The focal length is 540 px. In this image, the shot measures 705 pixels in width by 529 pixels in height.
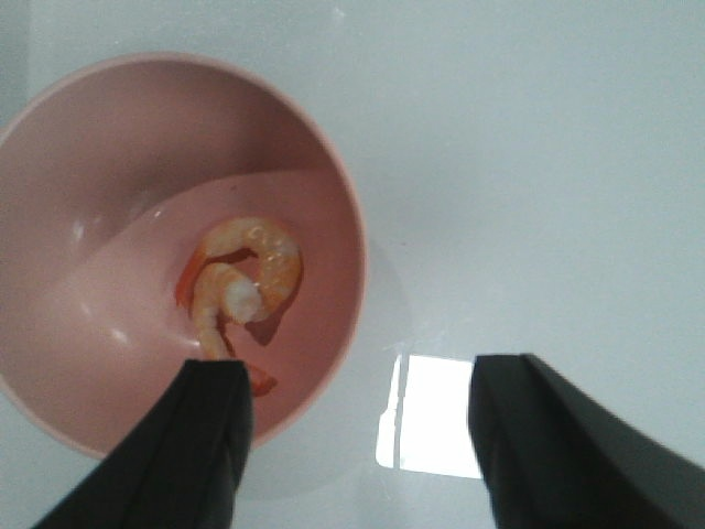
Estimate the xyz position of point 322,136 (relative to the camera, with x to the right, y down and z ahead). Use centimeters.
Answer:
(-0.9, -3.8, 17.8)

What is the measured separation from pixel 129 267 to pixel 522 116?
0.587ft

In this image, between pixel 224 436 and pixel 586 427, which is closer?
pixel 586 427

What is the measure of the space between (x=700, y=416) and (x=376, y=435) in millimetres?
140

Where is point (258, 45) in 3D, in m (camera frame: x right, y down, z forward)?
(-0.039, -0.088, 0.234)

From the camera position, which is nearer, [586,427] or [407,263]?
[586,427]

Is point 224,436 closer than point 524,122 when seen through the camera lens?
Yes

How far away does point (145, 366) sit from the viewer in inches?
8.74

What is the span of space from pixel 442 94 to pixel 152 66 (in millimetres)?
118

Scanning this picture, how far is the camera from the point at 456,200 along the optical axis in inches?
9.29

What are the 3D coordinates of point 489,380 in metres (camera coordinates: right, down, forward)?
(0.026, 0.024, 0.103)

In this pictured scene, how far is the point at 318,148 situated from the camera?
7.24 inches

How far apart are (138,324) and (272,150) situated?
0.305ft

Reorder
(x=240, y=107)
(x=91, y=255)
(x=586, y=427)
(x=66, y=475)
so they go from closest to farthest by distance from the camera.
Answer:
(x=586, y=427) < (x=240, y=107) < (x=91, y=255) < (x=66, y=475)

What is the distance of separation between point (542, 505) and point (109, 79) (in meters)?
0.17

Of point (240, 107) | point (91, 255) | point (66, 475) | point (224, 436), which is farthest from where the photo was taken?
point (66, 475)

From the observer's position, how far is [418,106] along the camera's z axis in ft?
0.77

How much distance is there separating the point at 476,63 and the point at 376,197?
7.1 centimetres

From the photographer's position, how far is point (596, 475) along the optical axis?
3.06 inches

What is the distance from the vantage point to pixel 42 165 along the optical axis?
0.19 m

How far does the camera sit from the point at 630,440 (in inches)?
3.16

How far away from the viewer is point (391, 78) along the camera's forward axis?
0.23 metres

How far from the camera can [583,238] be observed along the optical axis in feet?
0.77
